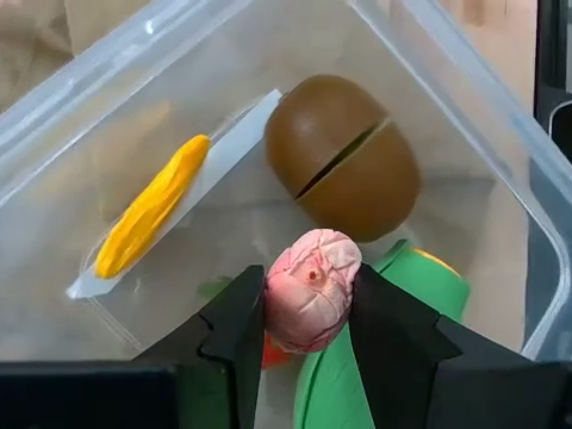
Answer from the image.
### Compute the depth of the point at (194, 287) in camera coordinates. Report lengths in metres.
0.158 m

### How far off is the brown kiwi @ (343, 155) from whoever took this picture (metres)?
0.138 m

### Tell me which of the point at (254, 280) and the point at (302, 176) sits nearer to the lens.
The point at (254, 280)

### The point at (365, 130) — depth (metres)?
0.137 m

